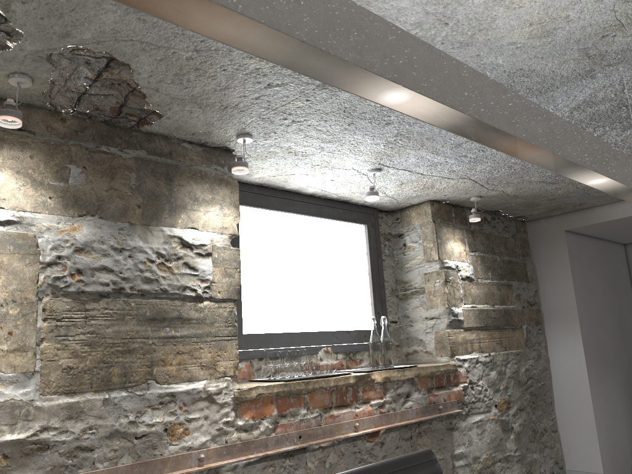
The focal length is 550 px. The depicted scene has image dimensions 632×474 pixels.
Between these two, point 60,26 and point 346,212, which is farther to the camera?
point 346,212

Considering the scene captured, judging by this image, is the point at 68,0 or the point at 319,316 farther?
the point at 319,316

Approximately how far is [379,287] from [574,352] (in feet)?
5.78

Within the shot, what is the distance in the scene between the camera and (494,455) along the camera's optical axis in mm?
3579

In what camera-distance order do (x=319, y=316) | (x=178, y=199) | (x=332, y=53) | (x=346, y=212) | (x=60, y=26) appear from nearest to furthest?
(x=332, y=53) → (x=60, y=26) → (x=178, y=199) → (x=319, y=316) → (x=346, y=212)

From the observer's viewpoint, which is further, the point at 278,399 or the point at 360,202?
the point at 360,202

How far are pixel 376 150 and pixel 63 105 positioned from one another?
1408 millimetres

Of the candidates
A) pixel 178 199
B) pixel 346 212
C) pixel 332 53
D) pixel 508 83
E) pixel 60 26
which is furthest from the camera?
pixel 346 212

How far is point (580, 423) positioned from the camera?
4164mm

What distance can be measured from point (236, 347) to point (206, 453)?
0.45 metres

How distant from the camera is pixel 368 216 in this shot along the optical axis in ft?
12.3

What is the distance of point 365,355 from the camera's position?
348 centimetres

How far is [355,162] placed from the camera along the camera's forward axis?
2.85 meters

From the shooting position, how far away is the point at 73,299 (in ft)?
6.45

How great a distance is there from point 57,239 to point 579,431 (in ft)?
13.0

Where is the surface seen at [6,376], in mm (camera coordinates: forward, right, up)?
(1780, -1006, -453)

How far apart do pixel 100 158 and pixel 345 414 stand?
5.44 ft

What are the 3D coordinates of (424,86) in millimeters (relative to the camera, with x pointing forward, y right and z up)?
(961, 190, 264)

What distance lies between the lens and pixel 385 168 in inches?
118

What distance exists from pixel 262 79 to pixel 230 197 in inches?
28.9

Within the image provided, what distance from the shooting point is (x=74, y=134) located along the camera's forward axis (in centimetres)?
209

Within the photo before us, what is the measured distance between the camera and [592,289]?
179 inches

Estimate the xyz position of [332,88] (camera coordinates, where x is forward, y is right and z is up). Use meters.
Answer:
(2.03, 0.06, 0.55)
